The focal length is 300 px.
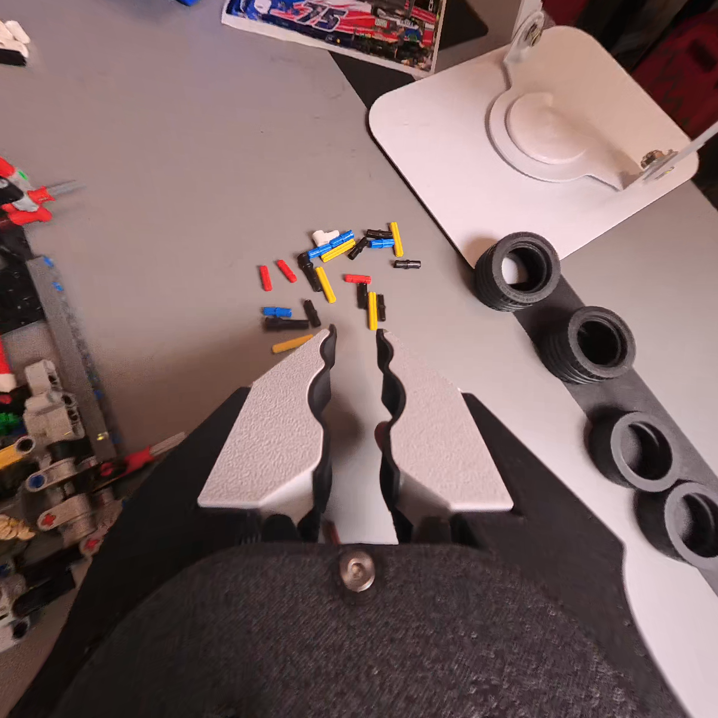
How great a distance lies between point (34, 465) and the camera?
5.13 inches

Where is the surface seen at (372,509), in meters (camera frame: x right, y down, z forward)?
(0.007, 0.079, 0.157)

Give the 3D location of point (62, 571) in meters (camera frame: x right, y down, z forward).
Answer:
(-0.117, 0.084, 0.119)

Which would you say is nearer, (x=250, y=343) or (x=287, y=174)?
(x=250, y=343)

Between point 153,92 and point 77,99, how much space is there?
47mm

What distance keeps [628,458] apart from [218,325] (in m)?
0.250

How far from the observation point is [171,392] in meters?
0.161

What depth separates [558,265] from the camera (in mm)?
172

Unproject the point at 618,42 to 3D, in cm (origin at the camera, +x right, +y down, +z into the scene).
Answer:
(114.7, -139.9, 133.0)

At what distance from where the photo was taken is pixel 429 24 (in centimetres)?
24.4

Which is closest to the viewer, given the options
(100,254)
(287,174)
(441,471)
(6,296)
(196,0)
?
(441,471)

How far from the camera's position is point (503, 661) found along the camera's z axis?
1.60 inches

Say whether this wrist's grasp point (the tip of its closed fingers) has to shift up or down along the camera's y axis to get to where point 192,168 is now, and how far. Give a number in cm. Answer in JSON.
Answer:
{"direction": "up", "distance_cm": 10.7}

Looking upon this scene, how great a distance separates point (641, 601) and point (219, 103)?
0.394m

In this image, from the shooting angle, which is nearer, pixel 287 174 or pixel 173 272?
pixel 173 272

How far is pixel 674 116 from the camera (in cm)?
108.3

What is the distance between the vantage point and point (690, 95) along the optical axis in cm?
103.6

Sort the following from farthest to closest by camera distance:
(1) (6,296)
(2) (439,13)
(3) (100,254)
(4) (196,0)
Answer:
(2) (439,13) → (4) (196,0) → (3) (100,254) → (1) (6,296)

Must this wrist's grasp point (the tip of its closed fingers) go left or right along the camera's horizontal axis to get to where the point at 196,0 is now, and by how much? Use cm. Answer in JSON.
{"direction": "left", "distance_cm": 12.0}

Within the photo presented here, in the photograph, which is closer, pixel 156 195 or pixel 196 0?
pixel 156 195

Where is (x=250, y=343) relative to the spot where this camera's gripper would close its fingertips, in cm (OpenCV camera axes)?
(-6.1, 0.6, 1.8)

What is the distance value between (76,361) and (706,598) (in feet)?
1.159

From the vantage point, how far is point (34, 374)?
145 mm

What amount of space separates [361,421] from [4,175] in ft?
0.736

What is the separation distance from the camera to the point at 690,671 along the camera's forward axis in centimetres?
15.4

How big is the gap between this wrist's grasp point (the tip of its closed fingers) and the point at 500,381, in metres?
0.094
